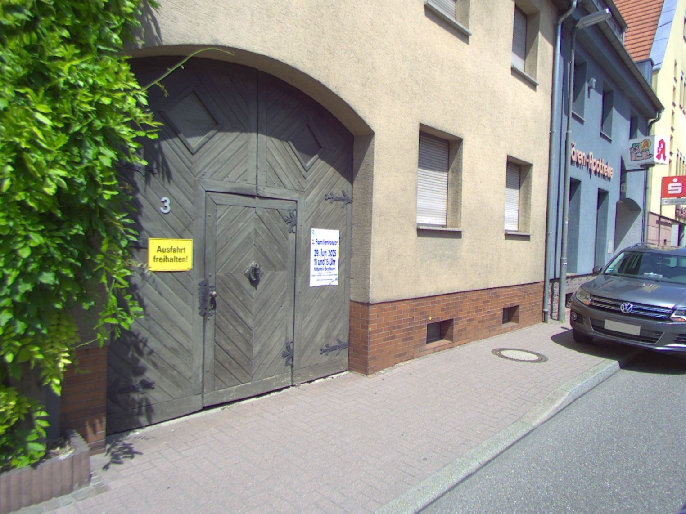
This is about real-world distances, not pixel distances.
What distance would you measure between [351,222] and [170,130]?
2196mm

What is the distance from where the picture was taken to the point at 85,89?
252cm

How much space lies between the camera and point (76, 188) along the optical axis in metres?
2.54

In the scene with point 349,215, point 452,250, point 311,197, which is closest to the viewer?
point 311,197

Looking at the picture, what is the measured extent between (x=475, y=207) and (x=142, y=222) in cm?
468

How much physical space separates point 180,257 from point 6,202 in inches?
56.5

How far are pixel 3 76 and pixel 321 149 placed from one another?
9.37ft

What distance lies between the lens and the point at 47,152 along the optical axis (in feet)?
7.45

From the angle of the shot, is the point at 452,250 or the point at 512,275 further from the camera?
the point at 512,275

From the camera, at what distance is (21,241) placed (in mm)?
2369

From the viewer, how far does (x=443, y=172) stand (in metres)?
6.38

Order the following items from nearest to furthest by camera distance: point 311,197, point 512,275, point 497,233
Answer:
1. point 311,197
2. point 497,233
3. point 512,275

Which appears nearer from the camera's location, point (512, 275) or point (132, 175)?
point (132, 175)

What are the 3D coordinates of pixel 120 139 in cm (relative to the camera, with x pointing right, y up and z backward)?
(-140, 71, -288)

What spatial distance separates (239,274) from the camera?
162 inches

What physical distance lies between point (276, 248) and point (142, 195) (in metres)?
1.31

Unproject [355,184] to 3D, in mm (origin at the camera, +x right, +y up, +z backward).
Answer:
(148, 805, -5147)

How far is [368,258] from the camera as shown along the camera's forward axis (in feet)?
16.5

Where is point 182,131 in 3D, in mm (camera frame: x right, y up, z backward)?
(-1309, 990, -3715)

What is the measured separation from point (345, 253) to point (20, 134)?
3314 millimetres

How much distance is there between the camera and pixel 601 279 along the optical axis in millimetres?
6519

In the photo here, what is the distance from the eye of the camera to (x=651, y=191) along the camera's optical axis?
1582 centimetres

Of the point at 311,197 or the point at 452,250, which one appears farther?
the point at 452,250
